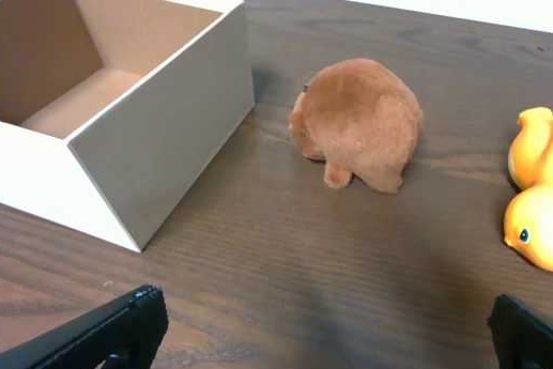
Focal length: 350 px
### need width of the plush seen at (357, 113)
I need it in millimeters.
98

